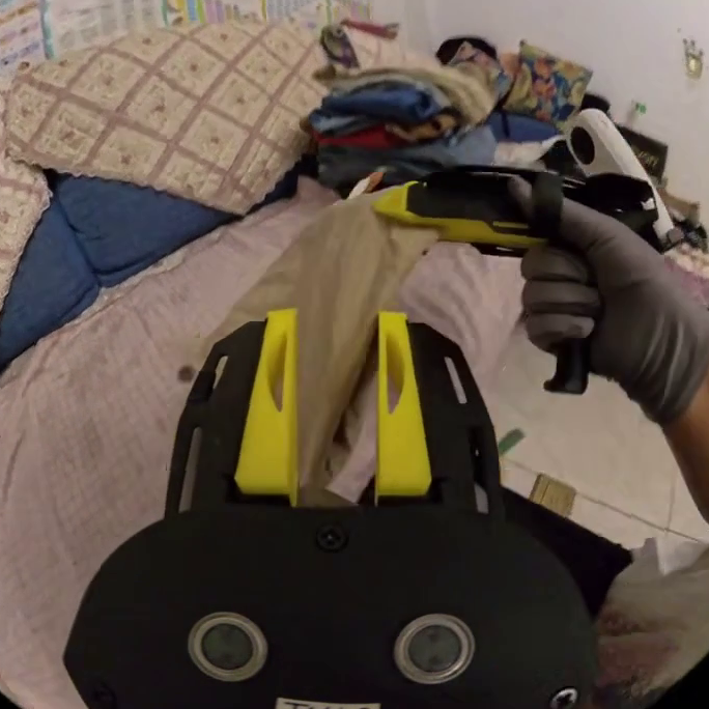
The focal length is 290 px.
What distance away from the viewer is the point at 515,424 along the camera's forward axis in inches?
55.90

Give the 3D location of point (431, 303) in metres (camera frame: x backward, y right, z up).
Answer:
(-0.655, 0.182, 0.117)

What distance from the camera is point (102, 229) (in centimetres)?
64.8

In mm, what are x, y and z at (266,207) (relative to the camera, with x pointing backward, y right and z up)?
(-1039, -357, 591)

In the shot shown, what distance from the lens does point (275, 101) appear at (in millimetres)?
874

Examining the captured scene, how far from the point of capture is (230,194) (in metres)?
0.882

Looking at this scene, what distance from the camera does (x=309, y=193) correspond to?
1.019m

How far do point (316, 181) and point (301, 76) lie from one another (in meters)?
0.620

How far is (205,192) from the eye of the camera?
0.807 m

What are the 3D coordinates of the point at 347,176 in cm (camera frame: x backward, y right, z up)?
(-89.3, -1.8, 62.3)

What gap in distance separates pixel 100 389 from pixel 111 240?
20.94 inches

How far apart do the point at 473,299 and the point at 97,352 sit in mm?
966

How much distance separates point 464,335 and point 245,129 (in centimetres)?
105.8

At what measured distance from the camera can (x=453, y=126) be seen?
2.165ft

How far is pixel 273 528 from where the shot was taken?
0.172 feet

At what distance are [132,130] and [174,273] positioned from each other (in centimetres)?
52.1

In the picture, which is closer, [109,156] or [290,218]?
[109,156]

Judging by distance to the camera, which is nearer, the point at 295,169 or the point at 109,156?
the point at 109,156

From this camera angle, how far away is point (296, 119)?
96.0 cm

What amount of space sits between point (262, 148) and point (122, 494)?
116.6cm

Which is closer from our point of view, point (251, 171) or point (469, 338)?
point (469, 338)
